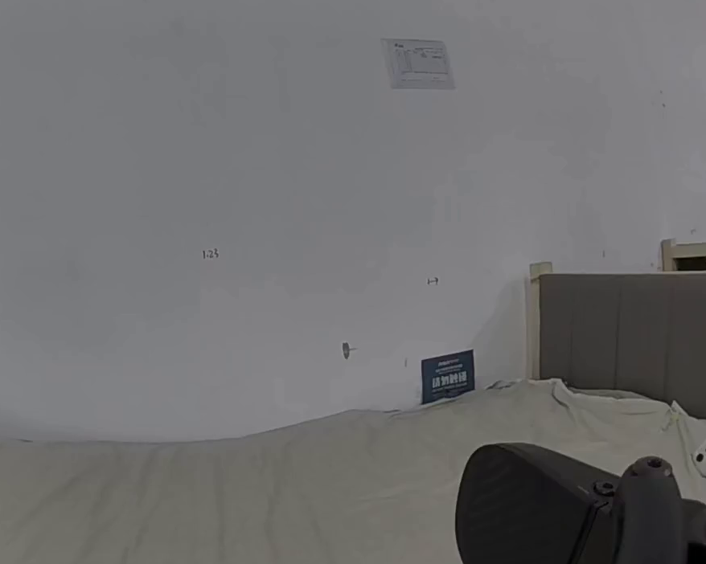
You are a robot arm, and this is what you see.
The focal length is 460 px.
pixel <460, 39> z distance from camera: 133.8 centimetres.
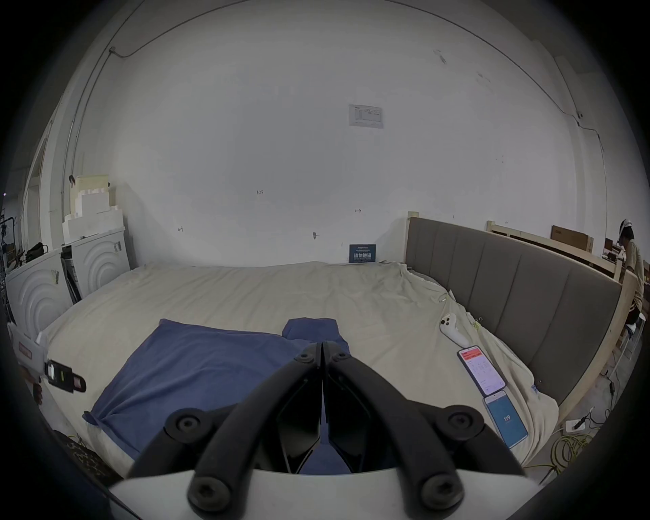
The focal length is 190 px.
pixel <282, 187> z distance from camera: 109.8 centimetres.
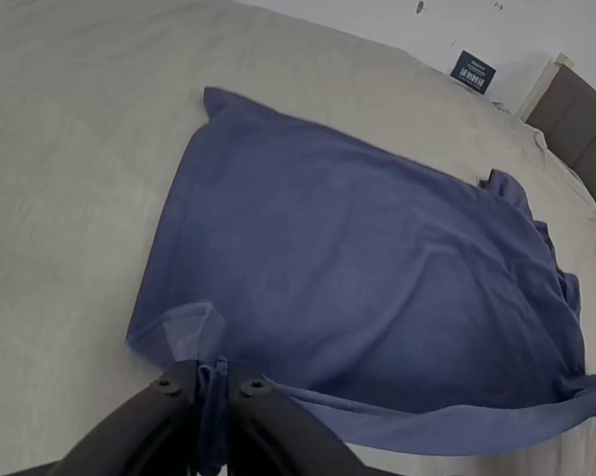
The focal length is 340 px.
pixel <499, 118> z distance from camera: 95.0 centimetres.
